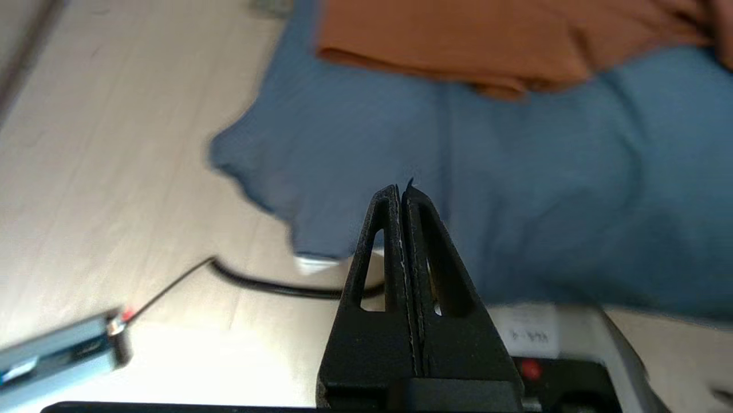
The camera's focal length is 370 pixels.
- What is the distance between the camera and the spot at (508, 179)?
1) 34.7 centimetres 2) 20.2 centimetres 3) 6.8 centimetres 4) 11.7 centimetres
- 1
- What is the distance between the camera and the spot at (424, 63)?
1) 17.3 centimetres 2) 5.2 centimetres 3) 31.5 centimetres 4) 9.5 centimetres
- 3
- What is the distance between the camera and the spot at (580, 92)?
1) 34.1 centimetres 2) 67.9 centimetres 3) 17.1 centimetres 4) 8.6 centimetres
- 1
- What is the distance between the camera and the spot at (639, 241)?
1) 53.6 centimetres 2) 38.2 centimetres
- 2
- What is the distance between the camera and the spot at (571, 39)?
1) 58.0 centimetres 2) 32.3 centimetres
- 2
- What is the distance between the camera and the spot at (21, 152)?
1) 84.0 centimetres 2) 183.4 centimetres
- 1
